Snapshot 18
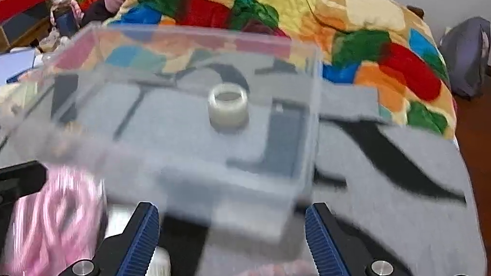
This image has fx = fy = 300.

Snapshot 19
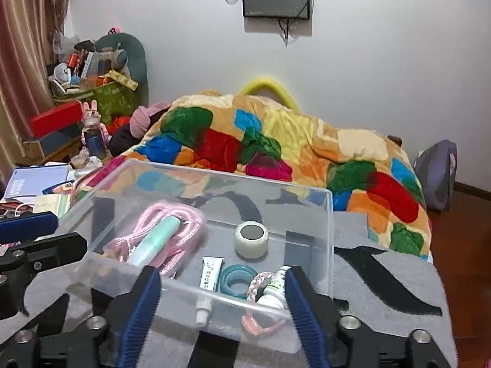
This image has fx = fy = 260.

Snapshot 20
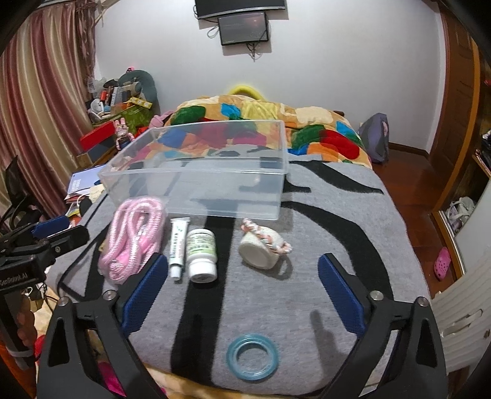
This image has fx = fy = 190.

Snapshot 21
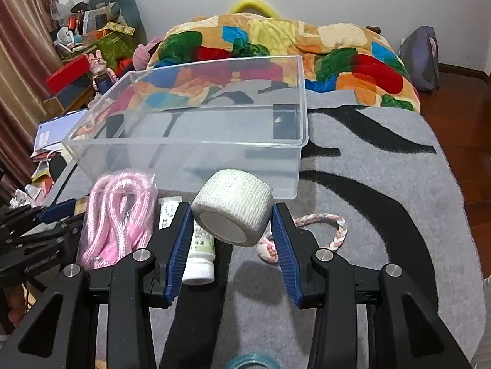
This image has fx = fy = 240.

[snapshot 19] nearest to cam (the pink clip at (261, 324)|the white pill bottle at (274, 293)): pink clip
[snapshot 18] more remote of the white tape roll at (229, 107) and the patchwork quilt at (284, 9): patchwork quilt
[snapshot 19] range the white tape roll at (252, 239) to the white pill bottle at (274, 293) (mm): 76
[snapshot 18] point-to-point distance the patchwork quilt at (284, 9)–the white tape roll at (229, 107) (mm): 609
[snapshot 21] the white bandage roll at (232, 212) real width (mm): 36
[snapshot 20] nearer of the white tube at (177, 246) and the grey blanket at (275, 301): grey blanket
